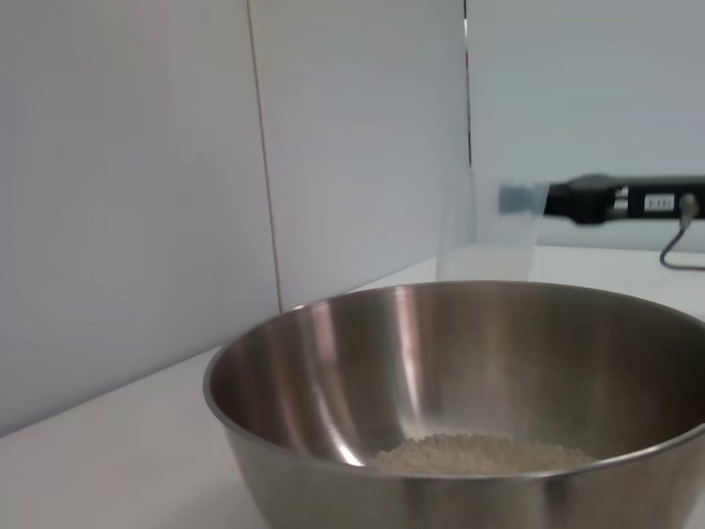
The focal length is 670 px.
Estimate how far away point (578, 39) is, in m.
0.810
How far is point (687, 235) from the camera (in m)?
0.791
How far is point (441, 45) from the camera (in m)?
0.854
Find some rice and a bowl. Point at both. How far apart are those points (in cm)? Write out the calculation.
Rice: pixel (436, 454), depth ~ 36.7 cm
Bowl: pixel (596, 371), depth ~ 34.4 cm
Gap across the image ~ 9.2 cm
Depth gap = 36.7 - 34.4 = 2.3 cm
Straight-line distance = sqrt(gap across the image**2 + depth gap**2) = sqrt(9.2**2 + 2.3**2) = 9.5 cm
